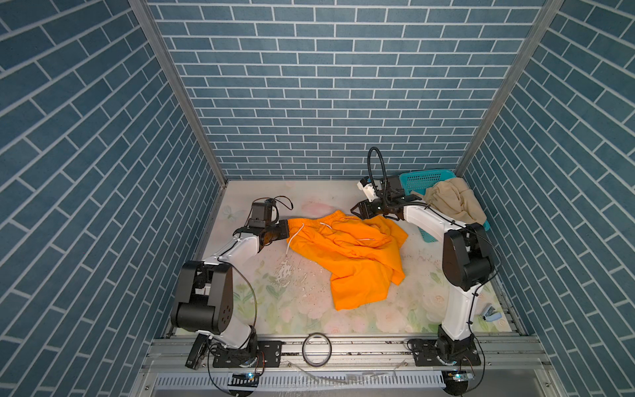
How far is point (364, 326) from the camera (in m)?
0.81
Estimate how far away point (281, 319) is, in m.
0.82
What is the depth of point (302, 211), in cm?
113.0
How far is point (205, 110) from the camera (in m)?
1.00
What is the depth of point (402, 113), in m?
1.00
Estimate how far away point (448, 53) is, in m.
0.83
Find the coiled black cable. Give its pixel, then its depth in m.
(325, 361), 0.733 m
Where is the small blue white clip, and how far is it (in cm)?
(490, 315), 80.9 cm
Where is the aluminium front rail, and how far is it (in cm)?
(346, 368), 73.4 cm
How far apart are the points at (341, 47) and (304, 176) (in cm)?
63.2
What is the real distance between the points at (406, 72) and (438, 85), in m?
0.14
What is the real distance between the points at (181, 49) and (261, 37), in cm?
28.1
